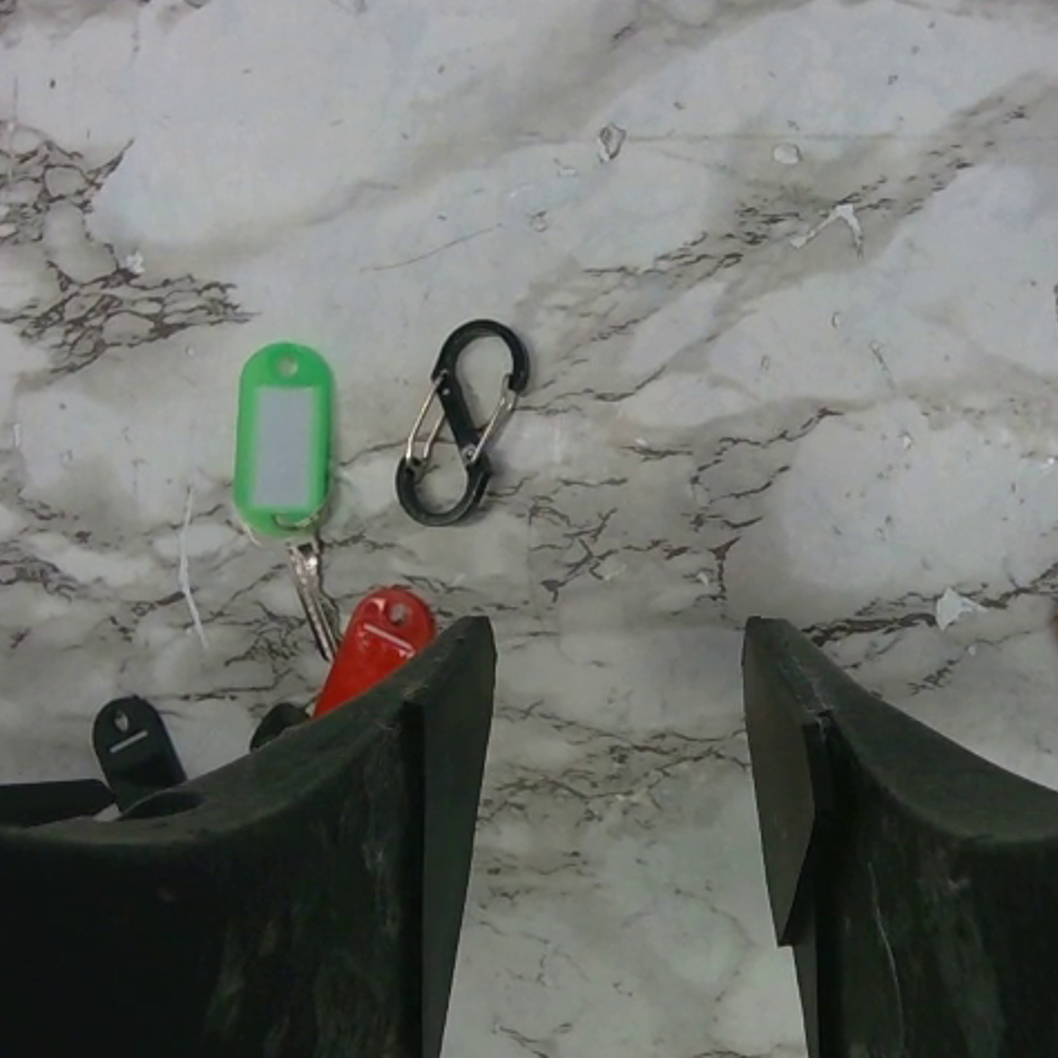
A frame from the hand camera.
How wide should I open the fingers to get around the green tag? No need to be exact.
23 millimeters
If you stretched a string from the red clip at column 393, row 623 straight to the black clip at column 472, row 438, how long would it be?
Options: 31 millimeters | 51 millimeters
51 millimeters
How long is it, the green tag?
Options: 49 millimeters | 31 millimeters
49 millimeters
